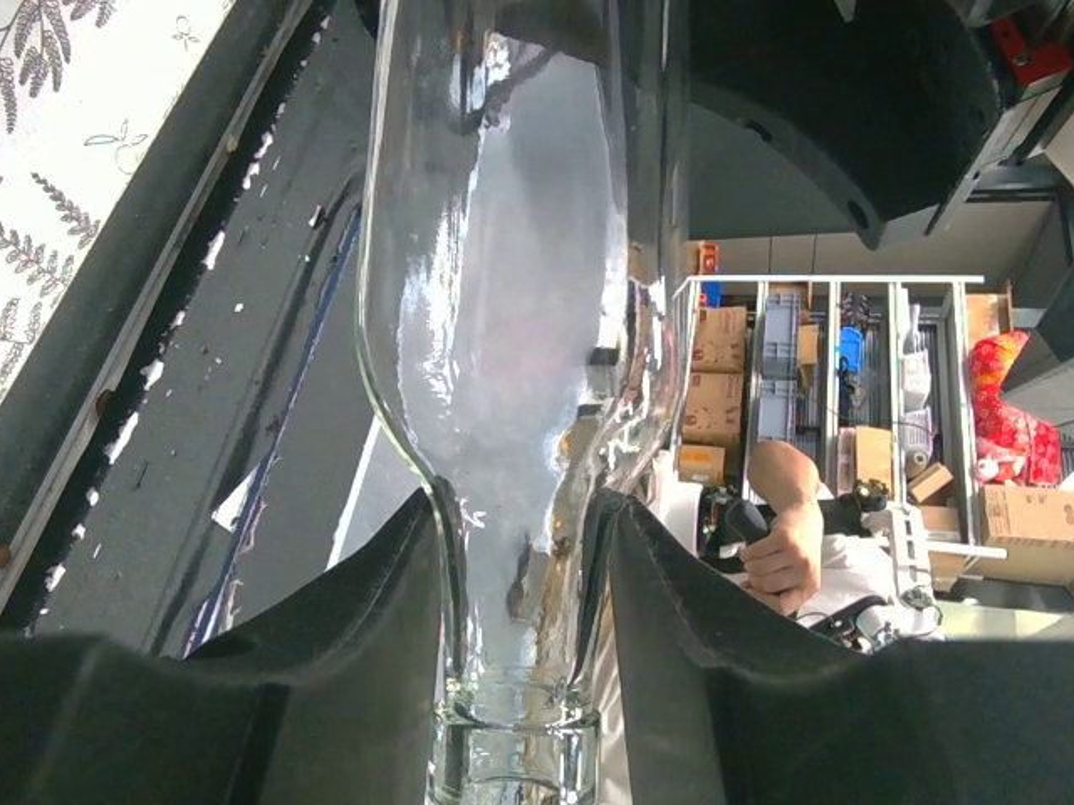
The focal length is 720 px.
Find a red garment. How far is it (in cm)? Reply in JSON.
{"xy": [1006, 426], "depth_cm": 341.9}
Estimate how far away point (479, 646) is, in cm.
11.3
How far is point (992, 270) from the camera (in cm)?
382.1
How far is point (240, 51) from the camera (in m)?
0.253
